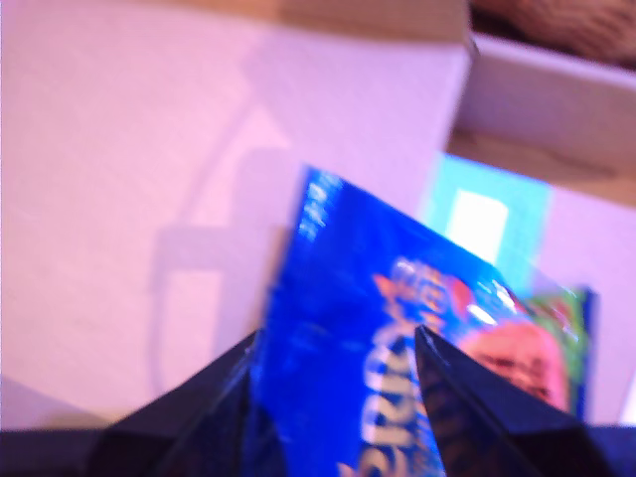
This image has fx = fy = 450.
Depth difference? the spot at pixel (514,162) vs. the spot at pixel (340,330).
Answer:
97 mm.
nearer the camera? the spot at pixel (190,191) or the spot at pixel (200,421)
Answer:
The spot at pixel (200,421).
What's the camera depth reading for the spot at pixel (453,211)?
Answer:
221 mm.
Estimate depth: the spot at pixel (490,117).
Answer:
209 mm.
